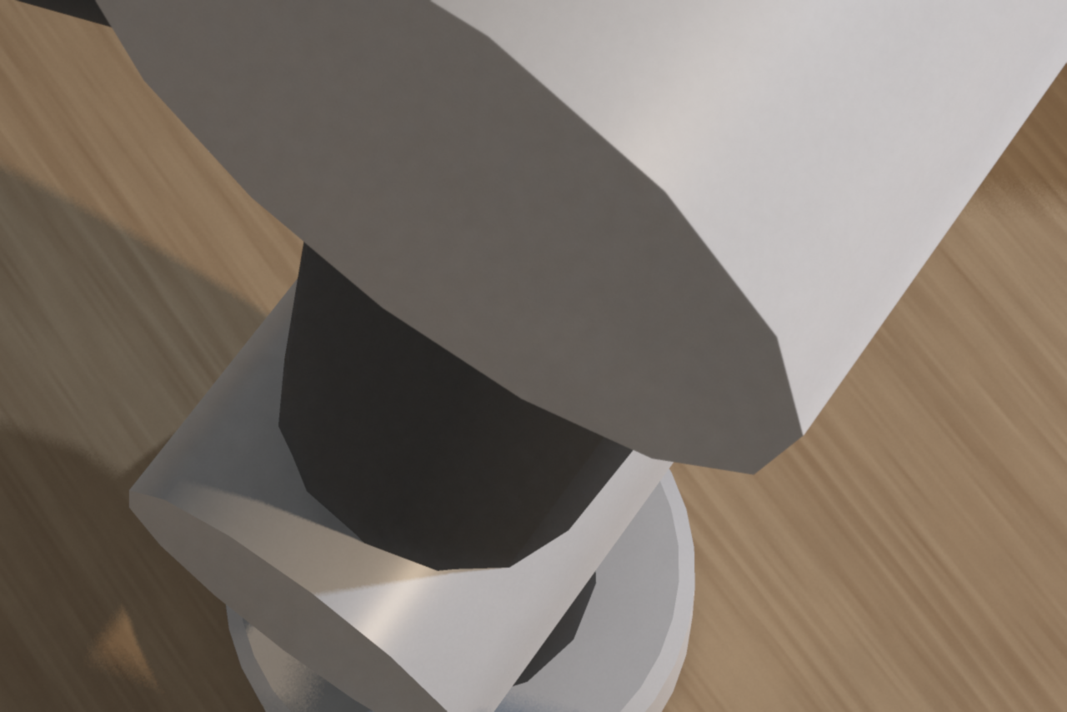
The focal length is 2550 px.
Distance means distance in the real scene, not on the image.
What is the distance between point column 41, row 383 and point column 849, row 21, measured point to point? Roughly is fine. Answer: 493 millimetres
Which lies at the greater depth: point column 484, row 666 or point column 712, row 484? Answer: point column 712, row 484
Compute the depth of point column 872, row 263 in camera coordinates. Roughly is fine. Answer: 239 millimetres
